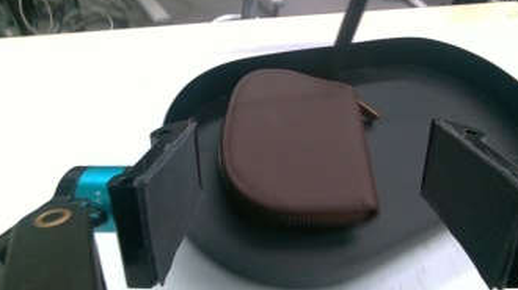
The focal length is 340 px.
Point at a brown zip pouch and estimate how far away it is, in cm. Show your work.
Location: (300, 146)
Edges: (220, 148), (366, 148)
Apparent size = 366 - 220 = 146 px
True size ≈ 8.4 cm
Depth = focal length × true size / apparent size = 340 × 8.4 / 146 = 19.6 cm
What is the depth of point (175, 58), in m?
0.272
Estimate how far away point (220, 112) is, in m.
0.234
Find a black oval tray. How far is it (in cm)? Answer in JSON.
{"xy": [482, 99], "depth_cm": 30.4}
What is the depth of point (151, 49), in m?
0.277
